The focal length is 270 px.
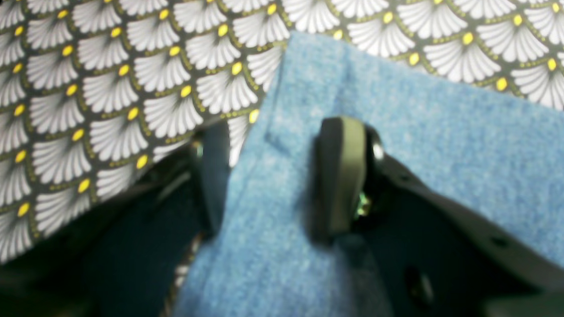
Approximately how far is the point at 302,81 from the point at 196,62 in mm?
58

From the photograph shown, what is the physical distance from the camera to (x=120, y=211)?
0.065m

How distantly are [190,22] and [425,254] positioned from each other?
159mm

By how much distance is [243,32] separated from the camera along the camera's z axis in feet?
0.485

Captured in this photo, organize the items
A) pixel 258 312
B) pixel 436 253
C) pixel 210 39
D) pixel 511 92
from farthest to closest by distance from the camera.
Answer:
pixel 210 39, pixel 511 92, pixel 258 312, pixel 436 253

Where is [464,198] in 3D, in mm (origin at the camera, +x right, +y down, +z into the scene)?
(73, 16, 110)

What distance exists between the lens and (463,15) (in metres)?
0.141

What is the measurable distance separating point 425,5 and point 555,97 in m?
0.075

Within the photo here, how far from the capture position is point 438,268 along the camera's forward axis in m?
0.065

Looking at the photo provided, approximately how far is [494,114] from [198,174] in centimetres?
12.8

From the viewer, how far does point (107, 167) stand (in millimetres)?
127

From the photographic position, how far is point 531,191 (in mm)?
109

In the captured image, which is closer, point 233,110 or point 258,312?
point 258,312

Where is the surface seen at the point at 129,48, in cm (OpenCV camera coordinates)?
(-8.6, -6.2, 15.1)

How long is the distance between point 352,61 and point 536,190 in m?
0.095

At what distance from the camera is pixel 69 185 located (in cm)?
12.6

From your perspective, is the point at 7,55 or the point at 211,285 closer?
the point at 211,285

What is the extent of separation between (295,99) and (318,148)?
28mm

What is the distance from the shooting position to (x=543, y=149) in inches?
4.50

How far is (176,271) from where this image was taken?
0.109m

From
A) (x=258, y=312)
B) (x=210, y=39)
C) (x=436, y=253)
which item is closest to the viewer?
(x=436, y=253)

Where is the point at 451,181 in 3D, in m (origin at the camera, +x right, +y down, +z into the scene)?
(0.070, 0.010, 0.113)

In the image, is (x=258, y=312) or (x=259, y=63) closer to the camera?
(x=258, y=312)
